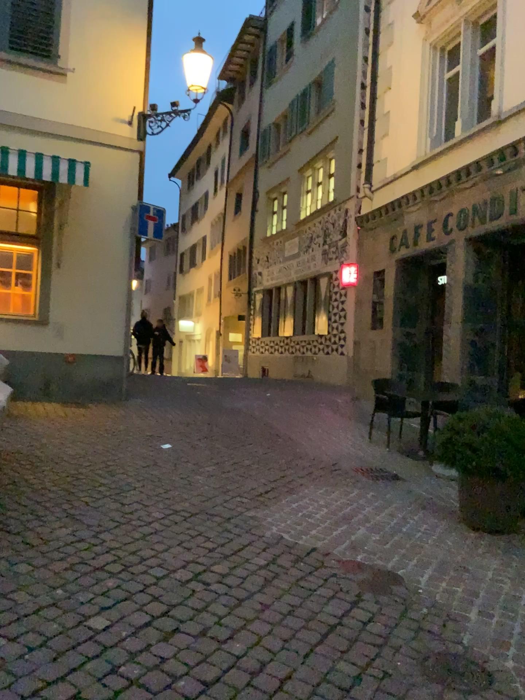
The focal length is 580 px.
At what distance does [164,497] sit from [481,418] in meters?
2.46

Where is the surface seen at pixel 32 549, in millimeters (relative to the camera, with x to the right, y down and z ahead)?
(-1246, 1129, 3164)

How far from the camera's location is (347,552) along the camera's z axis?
11.9 ft

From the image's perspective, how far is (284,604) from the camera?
2881mm

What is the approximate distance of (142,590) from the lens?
112 inches

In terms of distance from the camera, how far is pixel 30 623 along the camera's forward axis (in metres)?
2.45

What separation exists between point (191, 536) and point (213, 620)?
99cm

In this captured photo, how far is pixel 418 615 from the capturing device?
292 centimetres

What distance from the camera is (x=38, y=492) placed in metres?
4.10

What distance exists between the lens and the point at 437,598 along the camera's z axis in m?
3.11

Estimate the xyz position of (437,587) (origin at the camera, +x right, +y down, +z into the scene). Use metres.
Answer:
(0.98, 1.37, 3.24)

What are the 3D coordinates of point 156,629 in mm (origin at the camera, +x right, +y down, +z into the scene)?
(-462, 1253, 2539)

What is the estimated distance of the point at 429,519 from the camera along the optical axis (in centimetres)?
442

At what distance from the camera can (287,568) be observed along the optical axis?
3.30m
